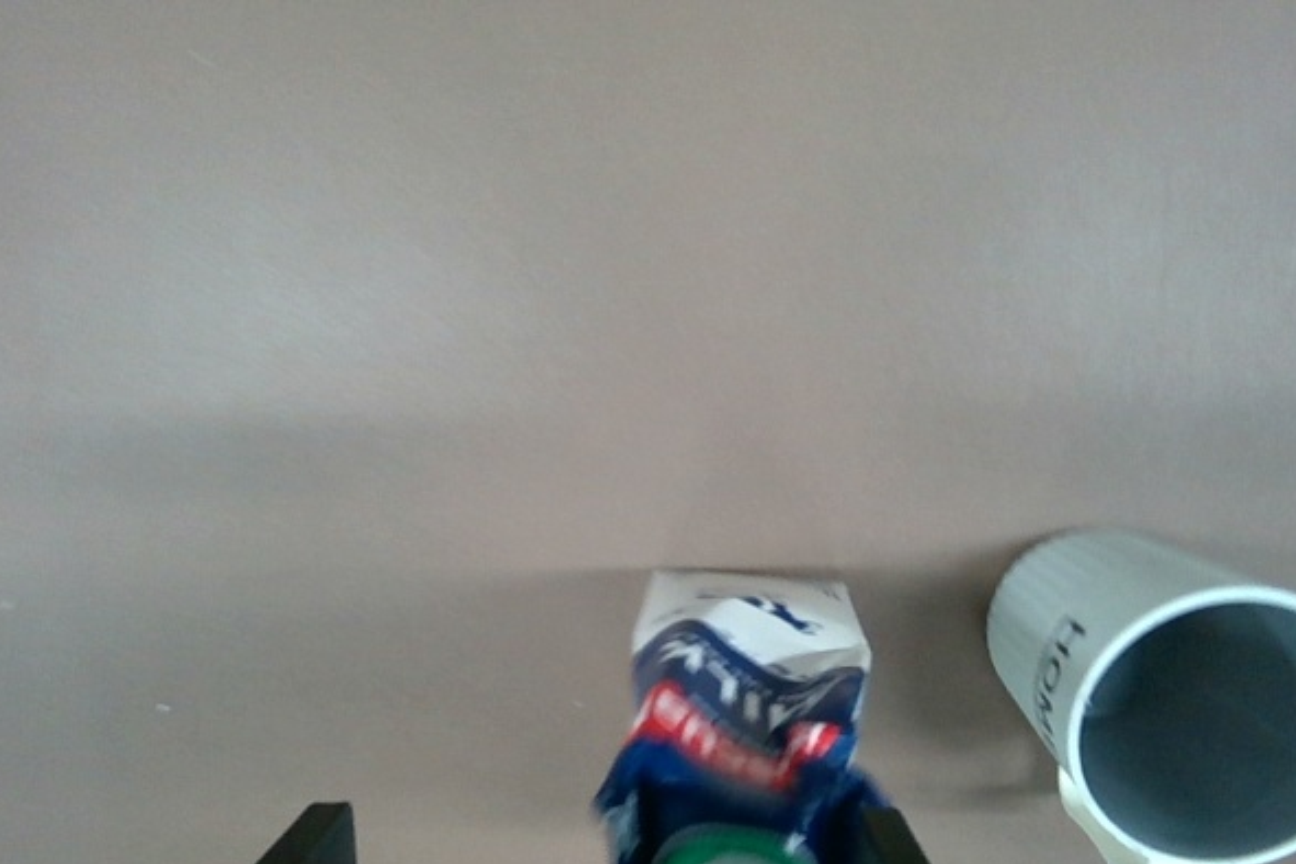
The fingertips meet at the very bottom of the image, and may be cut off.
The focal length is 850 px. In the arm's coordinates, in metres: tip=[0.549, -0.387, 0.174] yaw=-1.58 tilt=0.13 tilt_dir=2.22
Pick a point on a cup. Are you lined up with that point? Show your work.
Cup: at (1185, 689)
Spot straight below the gripper: (612, 832)
Gap right in the image ~ 0.183 m
Gap up in the image ~ -0.018 m (measured parallel to the ground, though from here the point appears above the landing spot)
Image right, in the arm's axes = (cos(yaw), sin(yaw)) = (cos(-1.58), sin(-1.58)) = (-0.009, -1.000)
Image up, in the arm's axes = (-sin(yaw), cos(yaw)) = (1.000, -0.009)
Move = gap right * image right + gap up * image up = 0.183 * (-0.009, -1.000) + (-0.018) * (1.000, -0.009) = (-0.020, -0.183) m
Target = tip + move = (0.549, -0.387) + (-0.020, -0.183) = (0.529, -0.570) m
Distance to move = sqrt((-0.020)**2 + (-0.183)**2) = 0.184 m
Lined up (within 0.02 m)? 0.184 >= 0.02, so no
